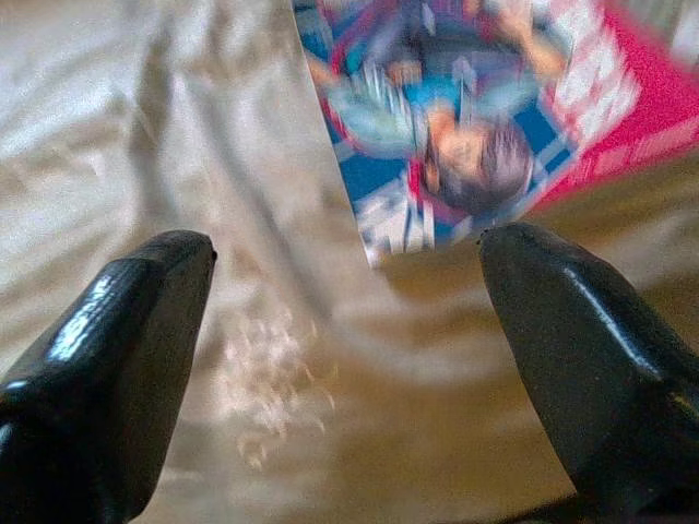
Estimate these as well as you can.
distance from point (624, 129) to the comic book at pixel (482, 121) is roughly 52mm
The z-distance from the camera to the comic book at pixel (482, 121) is 181mm.
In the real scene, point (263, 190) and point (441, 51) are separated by 109mm, point to point.
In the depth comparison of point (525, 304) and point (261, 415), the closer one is point (525, 304).
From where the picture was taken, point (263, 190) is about 211mm away.
